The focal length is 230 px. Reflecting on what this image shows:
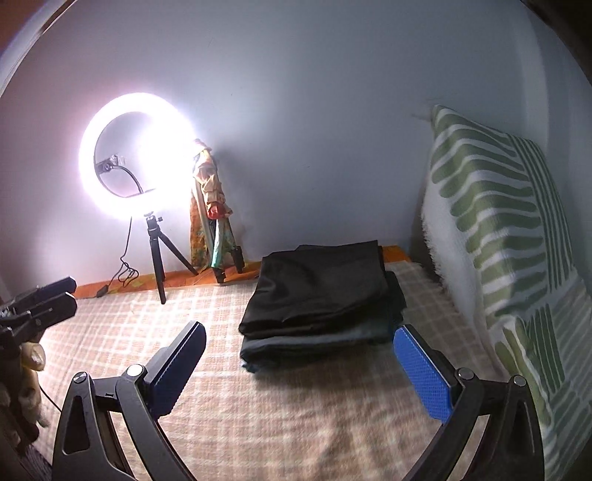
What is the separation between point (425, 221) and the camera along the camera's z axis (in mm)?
504

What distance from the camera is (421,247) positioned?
1.812ft

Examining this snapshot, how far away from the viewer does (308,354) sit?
303mm

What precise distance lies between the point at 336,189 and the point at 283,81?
281mm

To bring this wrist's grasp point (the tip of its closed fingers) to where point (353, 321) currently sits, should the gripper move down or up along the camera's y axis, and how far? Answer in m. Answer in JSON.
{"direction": "down", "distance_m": 0.055}

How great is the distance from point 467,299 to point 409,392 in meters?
0.26

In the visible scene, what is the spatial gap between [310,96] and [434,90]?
1.092ft

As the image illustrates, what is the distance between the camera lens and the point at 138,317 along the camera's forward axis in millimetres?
429

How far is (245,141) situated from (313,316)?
374 mm

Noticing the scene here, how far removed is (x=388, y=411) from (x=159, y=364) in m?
0.31

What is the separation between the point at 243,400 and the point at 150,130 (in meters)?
0.51

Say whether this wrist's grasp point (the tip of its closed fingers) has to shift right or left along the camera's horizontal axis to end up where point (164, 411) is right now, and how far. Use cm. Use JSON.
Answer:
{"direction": "left", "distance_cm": 5.1}

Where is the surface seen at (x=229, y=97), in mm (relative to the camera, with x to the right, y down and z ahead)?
(-144, -326, 378)

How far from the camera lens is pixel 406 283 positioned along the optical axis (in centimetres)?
48.3

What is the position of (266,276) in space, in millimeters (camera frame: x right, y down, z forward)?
(-59, 44, 423)

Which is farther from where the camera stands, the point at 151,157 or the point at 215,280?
the point at 215,280

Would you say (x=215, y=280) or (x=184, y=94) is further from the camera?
(x=215, y=280)

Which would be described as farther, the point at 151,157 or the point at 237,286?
the point at 237,286

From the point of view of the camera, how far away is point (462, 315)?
0.38 m

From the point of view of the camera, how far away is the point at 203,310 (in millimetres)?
451

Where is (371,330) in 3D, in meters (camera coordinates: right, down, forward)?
(0.096, 0.100, 0.276)

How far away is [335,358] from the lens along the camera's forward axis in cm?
34.3

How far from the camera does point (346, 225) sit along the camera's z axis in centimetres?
57.6

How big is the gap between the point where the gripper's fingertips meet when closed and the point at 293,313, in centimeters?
19.6

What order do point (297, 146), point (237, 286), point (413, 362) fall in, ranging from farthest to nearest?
1. point (237, 286)
2. point (297, 146)
3. point (413, 362)

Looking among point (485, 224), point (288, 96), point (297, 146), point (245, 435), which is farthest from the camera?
point (297, 146)

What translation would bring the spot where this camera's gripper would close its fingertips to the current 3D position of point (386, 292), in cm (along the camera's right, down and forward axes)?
(11.5, 1.5, 15.3)
